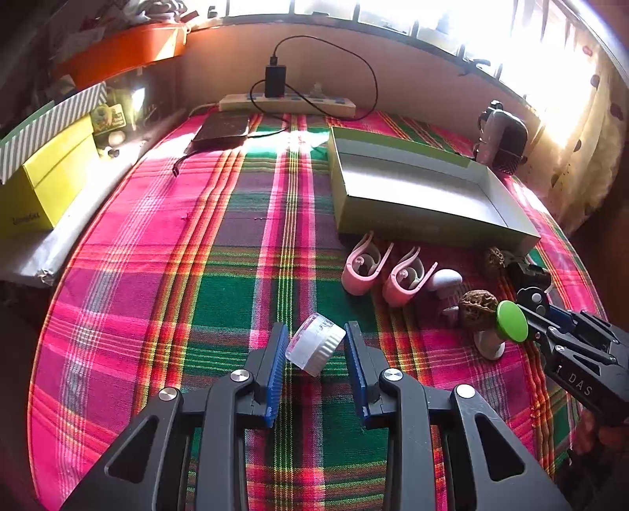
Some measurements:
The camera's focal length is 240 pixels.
(1) How far from the camera would you say the spot at [331, 269] is, in cm? Tell me briefly.
Solution: Maybe 16.4 centimeters.
(2) Locate the pink-and-green plaid cloth and estimate the distance from the camera (cm).
Solution: [220, 283], 14.7 centimeters
(3) camera-to-spot at [363, 195] minus camera-to-spot at [291, 390], in cm? Tell me briefly.
Solution: Close to 10.8 centimeters.
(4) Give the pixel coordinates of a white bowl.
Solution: I can't tell, because I don't see any white bowl.
(5) depth check: the spot at [462, 90] vs the small white ribbed-lid jar at [317, 348], which is farther
Answer in a sentence.
Solution: The spot at [462, 90] is farther.
